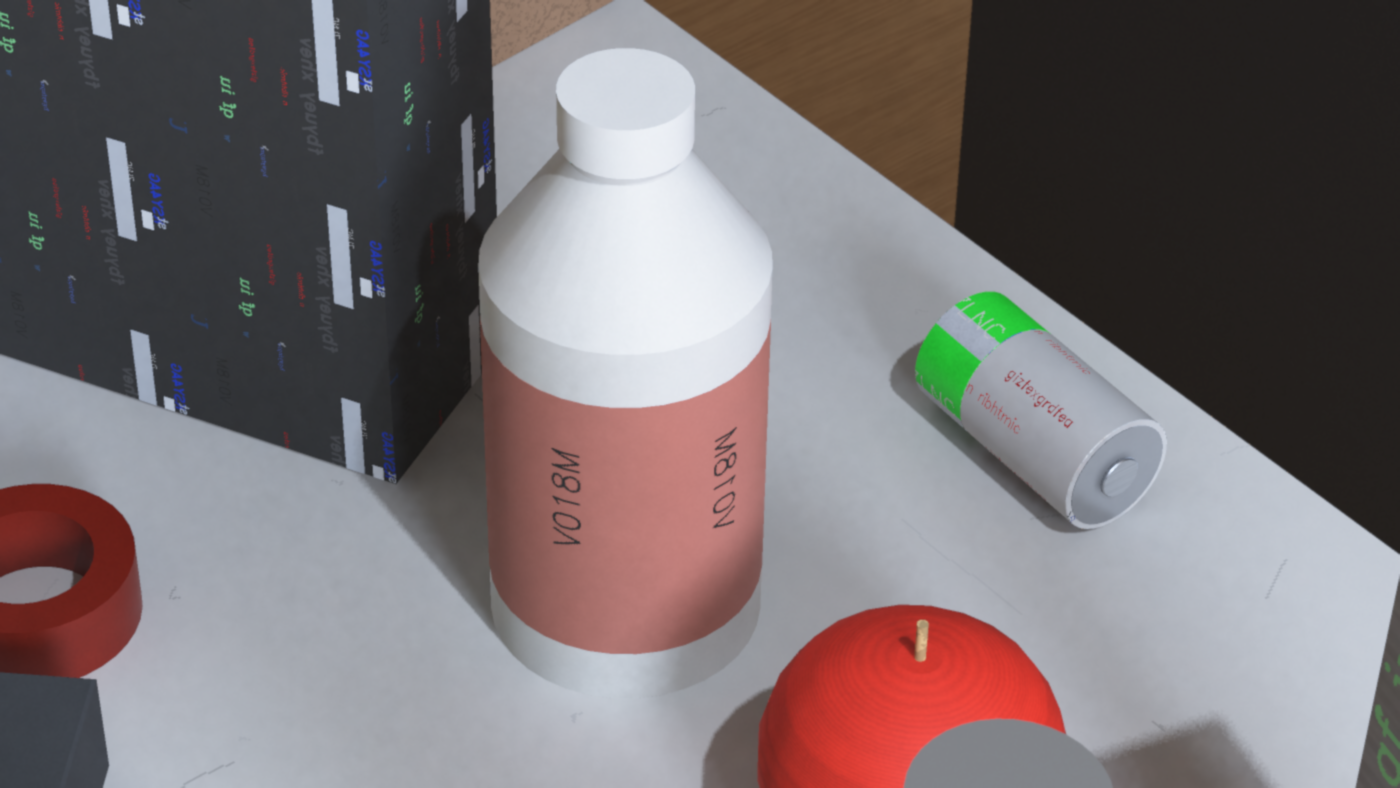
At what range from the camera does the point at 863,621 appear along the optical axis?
751 millimetres

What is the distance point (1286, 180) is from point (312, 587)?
468 mm

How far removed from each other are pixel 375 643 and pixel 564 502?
7.9 cm

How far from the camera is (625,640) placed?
2.627ft

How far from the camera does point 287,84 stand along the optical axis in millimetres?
797

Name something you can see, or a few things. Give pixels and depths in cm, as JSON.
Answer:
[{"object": "bottle", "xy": [625, 394], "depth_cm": 75.0}]

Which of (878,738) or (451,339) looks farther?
(451,339)

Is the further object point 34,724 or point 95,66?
point 95,66

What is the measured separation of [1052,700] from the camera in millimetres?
749

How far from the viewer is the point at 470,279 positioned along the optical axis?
34.42 inches

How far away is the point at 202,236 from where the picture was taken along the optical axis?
2.760 feet

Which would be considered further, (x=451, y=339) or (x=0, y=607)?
(x=451, y=339)

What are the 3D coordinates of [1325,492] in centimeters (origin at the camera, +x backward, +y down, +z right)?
(-123.5, 3.6, 22.6)

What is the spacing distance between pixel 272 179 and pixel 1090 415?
20.8 cm

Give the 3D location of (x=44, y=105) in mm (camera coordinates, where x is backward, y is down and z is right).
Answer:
(-837, -71, -161)

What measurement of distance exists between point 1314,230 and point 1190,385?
111 mm

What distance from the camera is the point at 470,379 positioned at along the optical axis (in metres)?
0.89

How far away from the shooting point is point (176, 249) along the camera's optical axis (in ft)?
2.78
